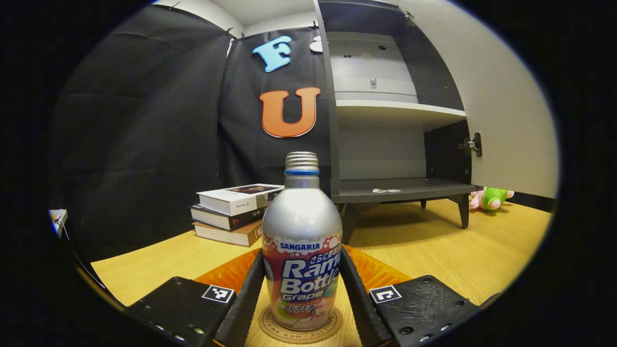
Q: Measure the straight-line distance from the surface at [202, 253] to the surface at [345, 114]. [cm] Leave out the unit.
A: 47.7
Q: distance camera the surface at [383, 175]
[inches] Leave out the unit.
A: 22.1
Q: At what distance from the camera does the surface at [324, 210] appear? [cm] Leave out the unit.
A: 10.9
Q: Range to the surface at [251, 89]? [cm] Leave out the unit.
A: 81.0
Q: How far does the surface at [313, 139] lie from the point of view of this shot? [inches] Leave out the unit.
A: 29.4
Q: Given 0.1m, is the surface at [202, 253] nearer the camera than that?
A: no
